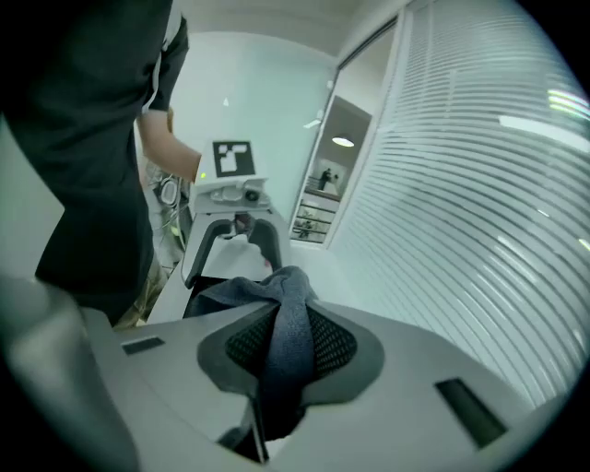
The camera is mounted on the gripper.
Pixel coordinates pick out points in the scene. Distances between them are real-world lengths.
[INFO] d(point (284, 230), point (281, 292)): 10.2 cm.
[INFO] point (284, 230) distance from viewpoint: 19.2 cm.
[INFO] distance camera to point (388, 157): 39.0 cm.
[INFO] point (295, 143) → point (404, 216) length: 132.9 cm.
[INFO] point (281, 292) distance to camera: 10.3 cm.
[INFO] nearest pick (point (295, 143), point (193, 232)): Point (193, 232).
[INFO] estimated 3D distance, point (388, 157) to point (193, 232): 56.5 cm.
